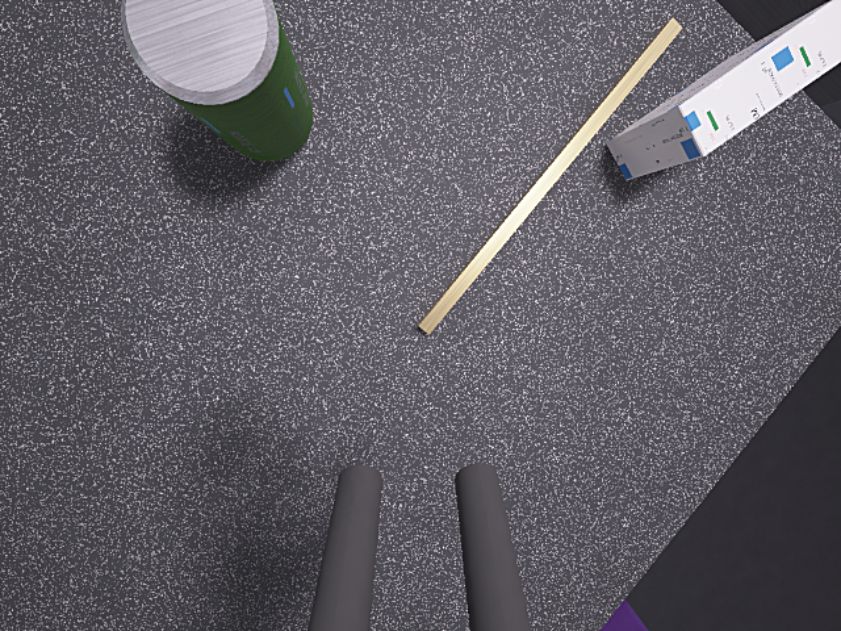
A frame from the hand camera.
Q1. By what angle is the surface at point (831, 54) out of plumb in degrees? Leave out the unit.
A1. 90

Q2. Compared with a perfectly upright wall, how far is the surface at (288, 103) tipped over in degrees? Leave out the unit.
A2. 0

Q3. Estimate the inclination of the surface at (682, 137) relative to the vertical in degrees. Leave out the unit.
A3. 0

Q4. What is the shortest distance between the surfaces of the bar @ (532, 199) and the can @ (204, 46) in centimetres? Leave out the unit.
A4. 14.7

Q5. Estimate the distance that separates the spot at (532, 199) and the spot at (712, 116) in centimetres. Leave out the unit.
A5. 11.6

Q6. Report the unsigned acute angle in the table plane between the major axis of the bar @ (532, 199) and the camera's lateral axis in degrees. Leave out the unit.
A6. 50

